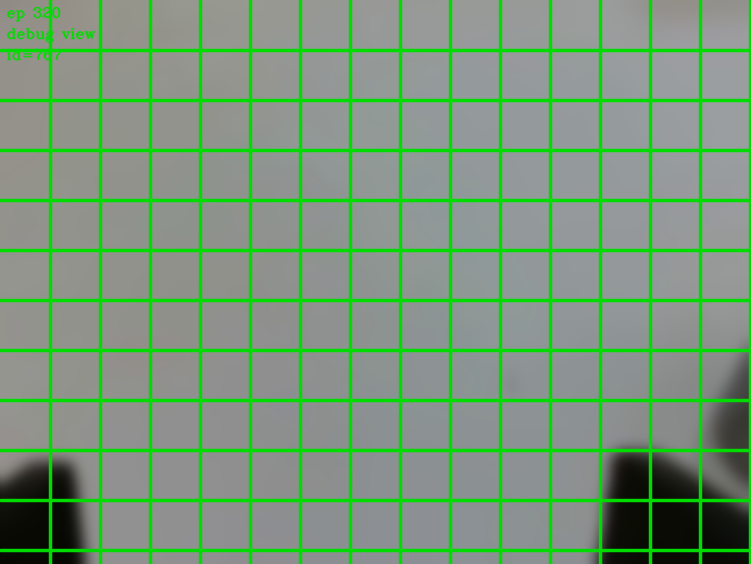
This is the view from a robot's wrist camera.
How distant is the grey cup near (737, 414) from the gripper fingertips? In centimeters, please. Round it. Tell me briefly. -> About 27 cm.
